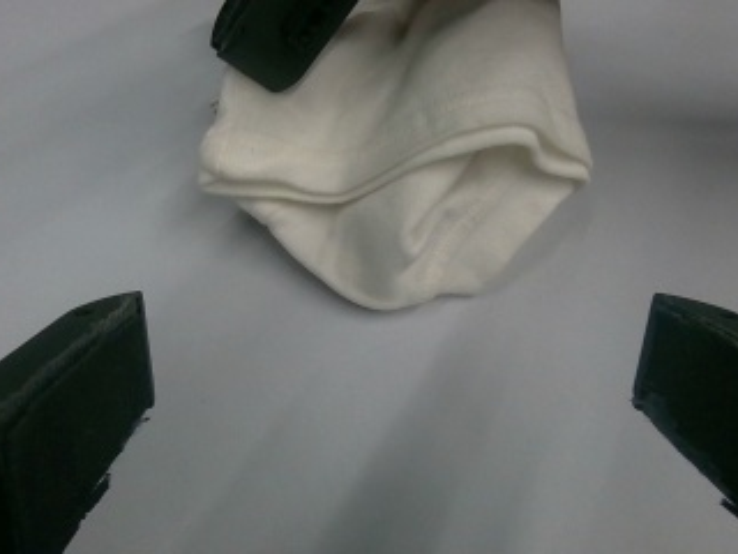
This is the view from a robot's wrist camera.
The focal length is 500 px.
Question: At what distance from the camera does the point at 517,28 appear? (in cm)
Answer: About 17 cm

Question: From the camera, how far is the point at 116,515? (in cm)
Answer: About 12 cm

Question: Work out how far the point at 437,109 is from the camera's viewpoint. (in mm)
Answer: About 153 mm

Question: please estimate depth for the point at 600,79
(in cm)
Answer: About 27 cm

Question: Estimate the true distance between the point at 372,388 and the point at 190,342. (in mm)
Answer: About 56 mm

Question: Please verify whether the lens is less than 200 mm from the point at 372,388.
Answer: Yes

